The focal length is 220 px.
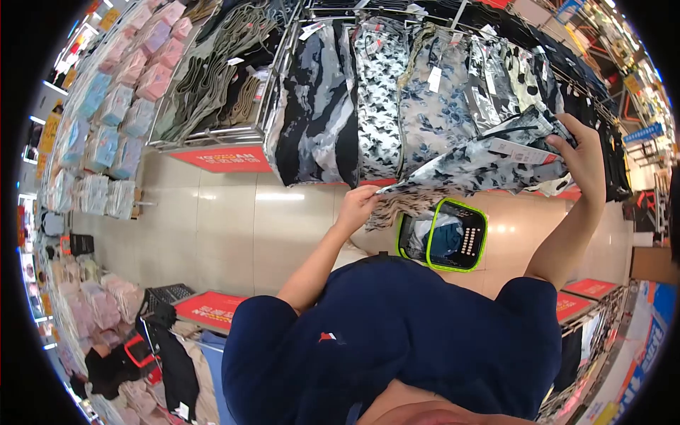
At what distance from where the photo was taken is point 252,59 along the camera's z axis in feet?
2.593

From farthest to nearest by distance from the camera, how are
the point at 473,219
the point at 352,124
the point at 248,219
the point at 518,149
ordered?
1. the point at 248,219
2. the point at 473,219
3. the point at 352,124
4. the point at 518,149

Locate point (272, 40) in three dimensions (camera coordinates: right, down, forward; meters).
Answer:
(-0.396, -0.861, 0.769)

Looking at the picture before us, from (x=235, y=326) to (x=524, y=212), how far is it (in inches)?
83.70

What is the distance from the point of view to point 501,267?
157.5 centimetres

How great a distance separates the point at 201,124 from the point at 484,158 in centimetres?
104.6

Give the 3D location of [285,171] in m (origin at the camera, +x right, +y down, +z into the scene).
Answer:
(-0.242, -0.153, 0.755)

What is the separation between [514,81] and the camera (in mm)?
715

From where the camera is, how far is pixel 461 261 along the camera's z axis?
1.229 metres

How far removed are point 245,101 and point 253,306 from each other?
78.6 cm

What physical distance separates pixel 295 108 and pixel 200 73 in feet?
1.354

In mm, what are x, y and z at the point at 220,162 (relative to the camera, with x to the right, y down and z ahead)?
(-790, -306, 1104)

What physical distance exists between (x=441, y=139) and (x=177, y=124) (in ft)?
3.447

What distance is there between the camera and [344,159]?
688mm

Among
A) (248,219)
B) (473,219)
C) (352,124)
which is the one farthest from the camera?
(248,219)

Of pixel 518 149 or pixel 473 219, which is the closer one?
pixel 518 149

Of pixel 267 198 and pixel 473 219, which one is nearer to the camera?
pixel 473 219

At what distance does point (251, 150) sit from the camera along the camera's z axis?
101.4 centimetres

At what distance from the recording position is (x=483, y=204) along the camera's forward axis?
4.978ft

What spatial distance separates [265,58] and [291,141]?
0.576m

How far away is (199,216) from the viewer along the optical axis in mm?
1613

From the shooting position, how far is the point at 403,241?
110.6 cm
